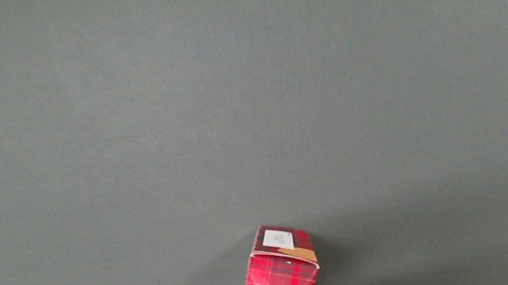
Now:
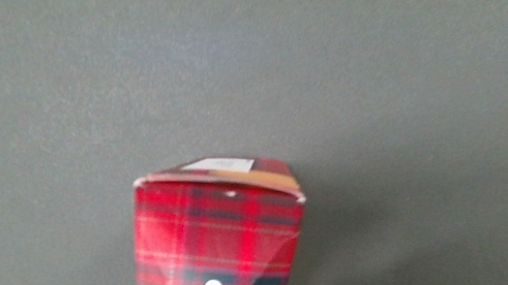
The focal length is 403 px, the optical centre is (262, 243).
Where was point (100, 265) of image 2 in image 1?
[190, 282]
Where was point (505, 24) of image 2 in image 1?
[436, 165]
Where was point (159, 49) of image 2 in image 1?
[240, 164]
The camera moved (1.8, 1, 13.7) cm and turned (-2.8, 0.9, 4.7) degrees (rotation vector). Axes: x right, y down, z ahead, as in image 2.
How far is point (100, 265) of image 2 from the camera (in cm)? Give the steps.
Match in image 1: (190, 282)
Lens distortion: small
Corrected for the turn = (190, 282) rotated by (2.8, -0.9, -4.7) degrees = (186, 268)
Disparity in x = 186 - 100 = 86 px
Pixels from centre = 186 - 262 = -76 px
Depth = (focal length * move right - pixels from centre * move ahead) / disparity = (403 * 1.8 - (-76) * 13.7) / 86 = (725.4 - (-1041.2)) / 86 = 1766.6 / 86 = 20.5 cm
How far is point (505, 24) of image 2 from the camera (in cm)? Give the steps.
Match in image 1: (436, 165)
Lens distortion: small
Corrected for the turn = (436, 165) rotated by (2.8, -0.9, -4.7) degrees = (423, 131)
Disparity in y = 131 - 24 = 107 px
Pixels from centre = 131 - 243 = -112 px
Depth = (focal length * move down - pixels from centre * move ahead) / disparity = (403 * 1 - (-112) * 13.7) / 107 = (403 - (-1534.4)) / 107 = 1937.4 / 107 = 18.1 cm
